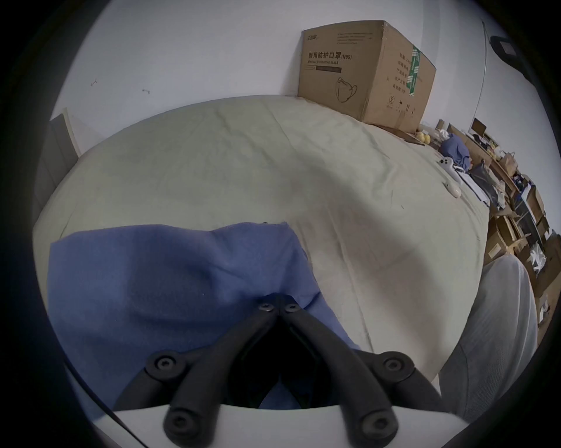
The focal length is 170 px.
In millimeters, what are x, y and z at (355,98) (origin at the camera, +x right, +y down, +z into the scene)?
(316, -536, 522)

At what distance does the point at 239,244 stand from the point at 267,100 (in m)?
0.794

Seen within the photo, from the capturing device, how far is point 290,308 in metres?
0.088

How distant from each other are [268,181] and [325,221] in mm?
92

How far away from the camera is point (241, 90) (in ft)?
2.457

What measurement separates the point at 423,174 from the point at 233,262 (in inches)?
18.16

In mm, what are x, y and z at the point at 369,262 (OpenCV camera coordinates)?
(86, 37, 144)

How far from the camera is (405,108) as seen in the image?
529 mm

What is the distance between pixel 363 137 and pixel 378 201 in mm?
288

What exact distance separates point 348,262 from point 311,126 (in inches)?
15.23

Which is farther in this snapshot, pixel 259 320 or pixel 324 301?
pixel 324 301

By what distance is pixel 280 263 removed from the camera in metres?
0.117

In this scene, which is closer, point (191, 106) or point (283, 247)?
point (283, 247)

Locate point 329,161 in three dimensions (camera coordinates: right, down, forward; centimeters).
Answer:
(8.3, -10.8, 26.2)

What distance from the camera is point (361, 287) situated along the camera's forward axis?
127 mm

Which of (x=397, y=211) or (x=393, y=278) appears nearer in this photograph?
(x=393, y=278)

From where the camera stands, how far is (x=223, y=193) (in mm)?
193

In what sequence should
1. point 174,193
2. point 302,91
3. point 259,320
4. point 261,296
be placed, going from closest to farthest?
point 259,320
point 261,296
point 174,193
point 302,91

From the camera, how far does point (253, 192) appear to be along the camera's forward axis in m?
0.197

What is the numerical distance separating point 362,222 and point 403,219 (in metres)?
0.075

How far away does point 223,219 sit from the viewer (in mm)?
167

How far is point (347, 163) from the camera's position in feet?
0.870

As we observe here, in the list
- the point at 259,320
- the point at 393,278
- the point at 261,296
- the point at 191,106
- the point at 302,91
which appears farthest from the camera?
the point at 302,91
